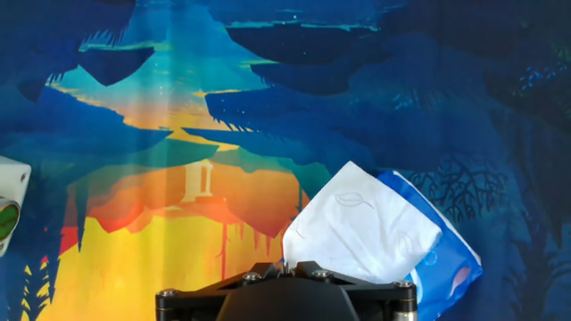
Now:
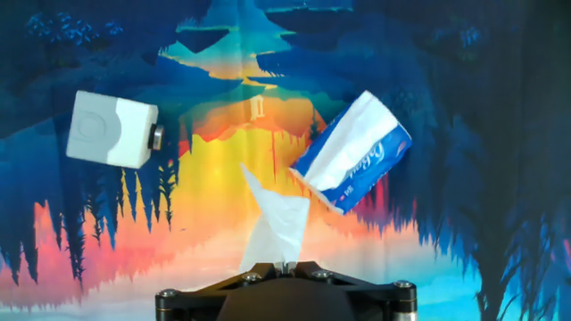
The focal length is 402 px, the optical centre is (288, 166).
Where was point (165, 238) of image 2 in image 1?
out of view
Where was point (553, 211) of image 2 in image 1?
out of view
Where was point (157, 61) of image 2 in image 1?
[42, 94]
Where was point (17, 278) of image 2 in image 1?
out of view
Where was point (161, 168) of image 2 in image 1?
[28, 270]
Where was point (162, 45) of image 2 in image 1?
[54, 70]
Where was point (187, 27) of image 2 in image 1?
[97, 45]
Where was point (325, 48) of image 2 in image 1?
[326, 90]
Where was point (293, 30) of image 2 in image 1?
[272, 59]
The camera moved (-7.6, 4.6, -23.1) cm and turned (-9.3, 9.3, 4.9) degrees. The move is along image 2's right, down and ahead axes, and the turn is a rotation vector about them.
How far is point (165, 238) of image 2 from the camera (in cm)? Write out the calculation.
Same point in image 1: out of view, so can't triangulate
Depth by eye ≈ 52.0 cm
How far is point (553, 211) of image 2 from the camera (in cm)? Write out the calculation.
Same point in image 1: out of view, so can't triangulate
Depth by eye ≈ 65.6 cm
